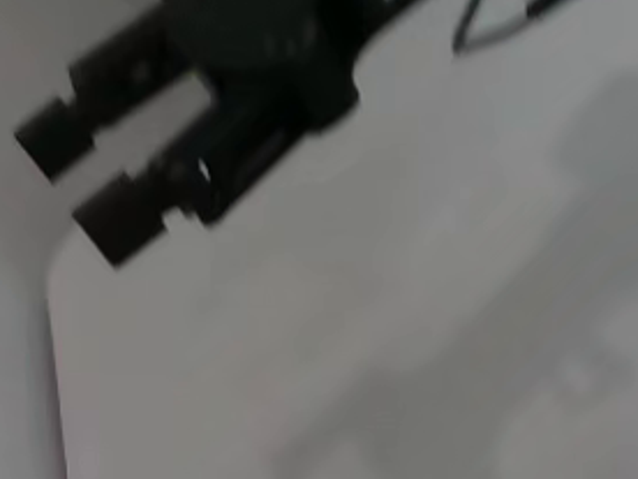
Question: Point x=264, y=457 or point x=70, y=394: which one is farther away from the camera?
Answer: point x=70, y=394

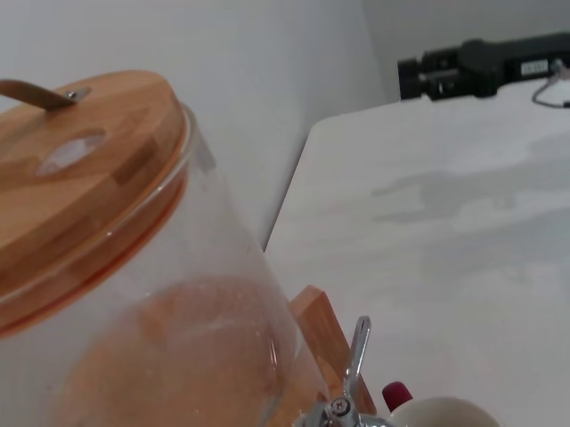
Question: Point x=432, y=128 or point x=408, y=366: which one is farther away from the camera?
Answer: point x=432, y=128

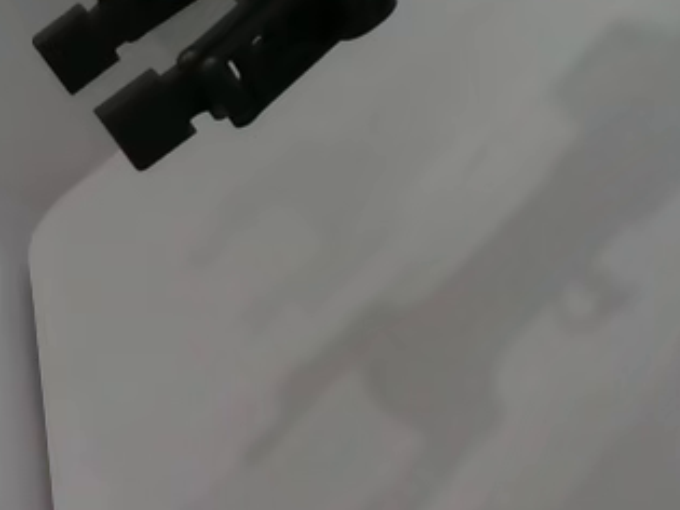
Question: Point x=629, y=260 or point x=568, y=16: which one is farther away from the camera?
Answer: point x=568, y=16

